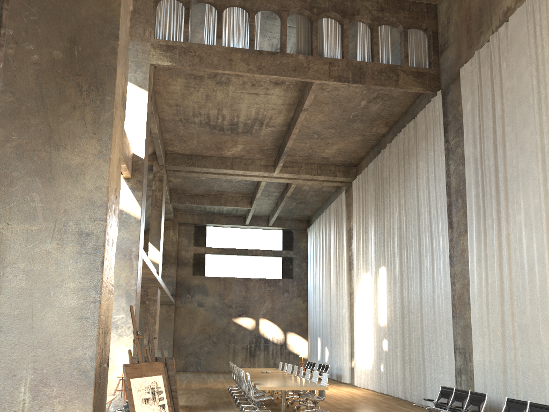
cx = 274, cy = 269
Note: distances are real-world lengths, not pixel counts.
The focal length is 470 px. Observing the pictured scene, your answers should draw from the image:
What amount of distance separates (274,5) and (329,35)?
1.77 meters

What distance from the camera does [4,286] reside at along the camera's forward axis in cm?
436

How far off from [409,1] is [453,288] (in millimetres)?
8356

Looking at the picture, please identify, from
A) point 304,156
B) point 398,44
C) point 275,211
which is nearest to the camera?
point 398,44

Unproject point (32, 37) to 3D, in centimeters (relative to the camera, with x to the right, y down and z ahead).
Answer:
(-244, -234, 475)

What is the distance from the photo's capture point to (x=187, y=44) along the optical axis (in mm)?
12333

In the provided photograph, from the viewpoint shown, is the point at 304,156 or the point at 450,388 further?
the point at 304,156

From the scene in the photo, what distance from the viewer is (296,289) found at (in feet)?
95.1

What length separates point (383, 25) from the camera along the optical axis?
13.7 m

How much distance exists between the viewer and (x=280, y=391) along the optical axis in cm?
1586

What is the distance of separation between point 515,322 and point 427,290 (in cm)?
379

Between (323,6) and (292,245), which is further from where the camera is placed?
(292,245)

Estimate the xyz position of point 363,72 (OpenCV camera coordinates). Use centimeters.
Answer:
(246, -544, 1301)

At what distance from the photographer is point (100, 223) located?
4580 millimetres

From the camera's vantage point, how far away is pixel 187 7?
12493 millimetres

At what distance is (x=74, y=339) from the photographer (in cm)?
439

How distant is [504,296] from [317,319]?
16206mm

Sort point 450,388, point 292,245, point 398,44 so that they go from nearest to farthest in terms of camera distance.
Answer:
point 450,388, point 398,44, point 292,245

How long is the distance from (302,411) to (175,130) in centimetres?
1096

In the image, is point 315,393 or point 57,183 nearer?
point 57,183

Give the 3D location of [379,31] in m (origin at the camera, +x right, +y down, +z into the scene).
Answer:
(3.06, -6.90, 13.68)

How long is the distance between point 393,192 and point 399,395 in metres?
6.68

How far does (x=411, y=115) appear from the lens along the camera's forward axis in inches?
596
